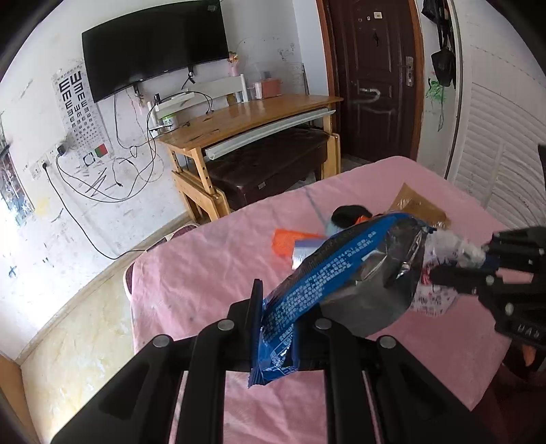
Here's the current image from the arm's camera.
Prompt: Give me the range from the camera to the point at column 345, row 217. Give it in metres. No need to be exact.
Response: 0.27 m.

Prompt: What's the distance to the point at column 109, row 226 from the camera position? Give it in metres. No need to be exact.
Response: 1.12 m.

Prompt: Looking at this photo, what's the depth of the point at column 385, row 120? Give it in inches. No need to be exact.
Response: 58 in.

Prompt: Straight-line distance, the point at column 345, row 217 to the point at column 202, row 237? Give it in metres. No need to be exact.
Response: 0.20 m.

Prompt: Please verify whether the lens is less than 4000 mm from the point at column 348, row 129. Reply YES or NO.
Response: YES.

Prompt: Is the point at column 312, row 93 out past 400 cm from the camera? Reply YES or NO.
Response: NO.

